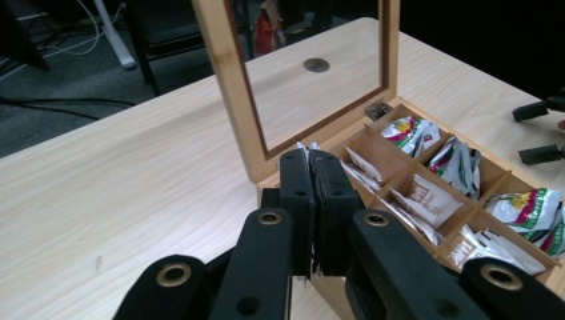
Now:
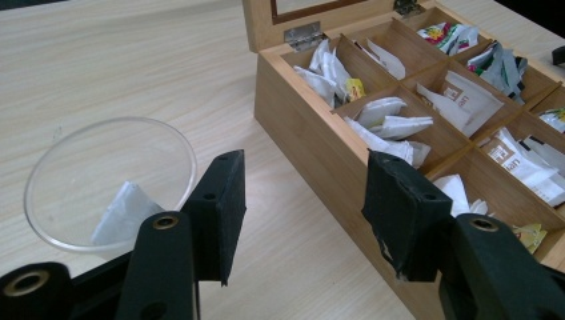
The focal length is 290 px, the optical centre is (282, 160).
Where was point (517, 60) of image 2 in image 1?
[472, 153]
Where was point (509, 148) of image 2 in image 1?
[472, 243]
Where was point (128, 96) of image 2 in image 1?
[151, 216]
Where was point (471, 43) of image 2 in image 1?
[433, 136]
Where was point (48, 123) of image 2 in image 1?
[89, 253]
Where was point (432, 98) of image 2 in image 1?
[404, 200]
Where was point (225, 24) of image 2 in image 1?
[224, 127]
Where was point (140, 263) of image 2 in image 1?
on the gripper
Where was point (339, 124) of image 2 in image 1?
hidden
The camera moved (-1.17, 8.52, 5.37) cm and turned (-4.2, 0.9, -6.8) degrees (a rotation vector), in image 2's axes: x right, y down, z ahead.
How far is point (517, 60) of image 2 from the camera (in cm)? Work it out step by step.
Match in image 1: (472, 153)
Lens distortion: small
Corrected for the turn = (472, 153) rotated by (4.2, -0.9, 6.8) degrees = (467, 154)
Parallax in y = 154 - 60 = 94 px
Pixels from centre = 154 - 160 = -6 px
Depth = (focal length × move down - pixels from centre × move ahead) / parallax = (290 × 8.52 - (-6) × 5.37) / 94 = (2470.8 - (-32.22)) / 94 = 2503.02 / 94 = 26.6 cm
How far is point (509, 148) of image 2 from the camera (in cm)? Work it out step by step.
Match in image 1: (472, 243)
Lens distortion: small
Corrected for the turn = (472, 243) rotated by (4.2, -0.9, 6.8) degrees = (452, 241)
Parallax in y = 241 - 148 = 93 px
Pixels from centre = 241 - 160 = 81 px
Depth = (focal length × move down - pixels from centre × move ahead) / parallax = (290 × 8.52 - 81 × 5.37) / 93 = (2470.8 - 434.97) / 93 = 2035.83 / 93 = 21.9 cm
